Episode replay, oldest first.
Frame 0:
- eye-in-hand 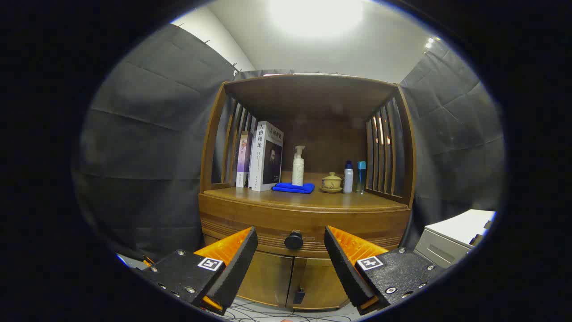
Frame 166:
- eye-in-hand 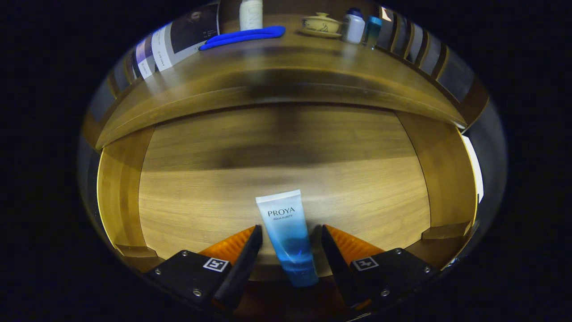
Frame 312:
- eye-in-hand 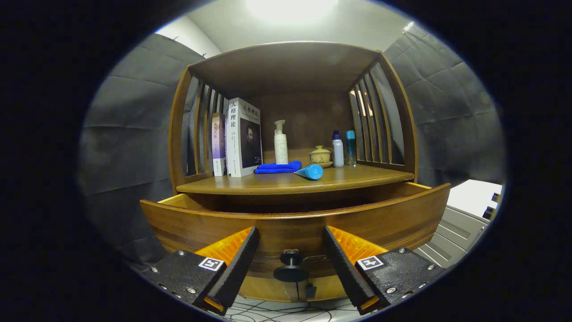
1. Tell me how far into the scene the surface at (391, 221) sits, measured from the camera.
14 cm
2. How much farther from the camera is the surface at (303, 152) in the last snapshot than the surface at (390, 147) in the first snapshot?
22 cm
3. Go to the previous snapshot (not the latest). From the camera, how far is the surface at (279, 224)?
12 cm
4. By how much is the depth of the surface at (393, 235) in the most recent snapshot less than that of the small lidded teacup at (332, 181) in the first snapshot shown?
37 cm
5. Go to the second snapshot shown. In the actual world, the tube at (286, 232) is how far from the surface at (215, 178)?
11 cm
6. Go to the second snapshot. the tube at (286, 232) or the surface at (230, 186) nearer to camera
the tube at (286, 232)
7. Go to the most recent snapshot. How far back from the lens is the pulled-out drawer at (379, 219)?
14 cm
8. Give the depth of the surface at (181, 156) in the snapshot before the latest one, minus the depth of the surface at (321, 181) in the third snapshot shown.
-10 cm
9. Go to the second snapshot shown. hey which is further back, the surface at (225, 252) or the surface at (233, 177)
the surface at (233, 177)
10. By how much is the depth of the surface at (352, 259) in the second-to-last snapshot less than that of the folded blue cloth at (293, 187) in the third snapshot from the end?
43 cm
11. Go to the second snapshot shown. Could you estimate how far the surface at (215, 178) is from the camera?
16 cm
